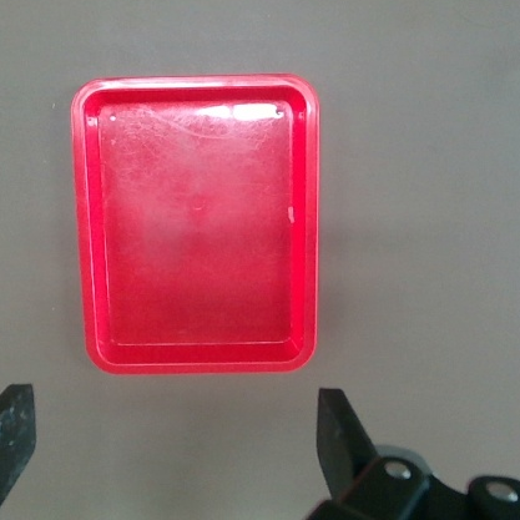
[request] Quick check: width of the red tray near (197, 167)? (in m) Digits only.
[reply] 0.267
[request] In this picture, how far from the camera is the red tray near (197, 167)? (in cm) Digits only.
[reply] 55.3
